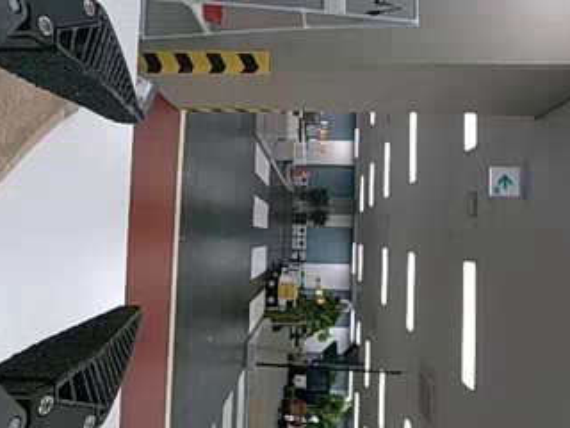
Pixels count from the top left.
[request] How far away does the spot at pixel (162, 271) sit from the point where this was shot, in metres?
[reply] Around 2.880 metres
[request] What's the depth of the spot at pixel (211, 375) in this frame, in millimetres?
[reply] Around 4237 millimetres
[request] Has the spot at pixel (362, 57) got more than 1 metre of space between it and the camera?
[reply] Yep
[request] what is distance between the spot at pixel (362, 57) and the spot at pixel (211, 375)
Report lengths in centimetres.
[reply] Around 359.2 centimetres
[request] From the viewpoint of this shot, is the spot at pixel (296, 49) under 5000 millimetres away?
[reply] Yep
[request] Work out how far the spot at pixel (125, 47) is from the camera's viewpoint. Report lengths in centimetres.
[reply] Around 58.4 centimetres
